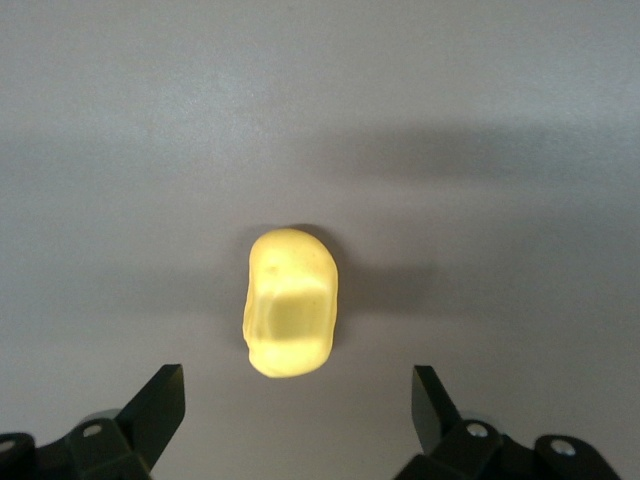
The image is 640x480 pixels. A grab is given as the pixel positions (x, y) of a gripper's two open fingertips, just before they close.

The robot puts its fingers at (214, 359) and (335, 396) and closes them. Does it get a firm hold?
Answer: No

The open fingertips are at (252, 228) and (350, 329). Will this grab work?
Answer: Yes

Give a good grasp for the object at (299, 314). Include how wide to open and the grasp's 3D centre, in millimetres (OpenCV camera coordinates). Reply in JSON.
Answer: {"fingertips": [[235, 288], [354, 301]], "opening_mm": 77, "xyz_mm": [-18, 32, 247]}

